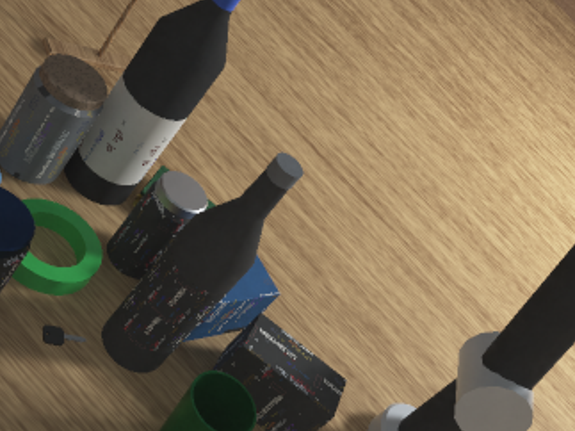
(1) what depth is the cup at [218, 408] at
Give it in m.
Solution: 0.89 metres
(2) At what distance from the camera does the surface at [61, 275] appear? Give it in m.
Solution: 0.92 metres
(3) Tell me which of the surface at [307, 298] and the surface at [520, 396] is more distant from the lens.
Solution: the surface at [307, 298]
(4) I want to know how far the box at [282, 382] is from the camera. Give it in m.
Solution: 0.94 metres
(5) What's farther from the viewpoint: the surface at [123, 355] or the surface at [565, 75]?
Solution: the surface at [565, 75]
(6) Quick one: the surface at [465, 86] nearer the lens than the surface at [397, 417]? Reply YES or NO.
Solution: NO
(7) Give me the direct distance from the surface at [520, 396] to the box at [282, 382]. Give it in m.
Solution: 0.27 metres
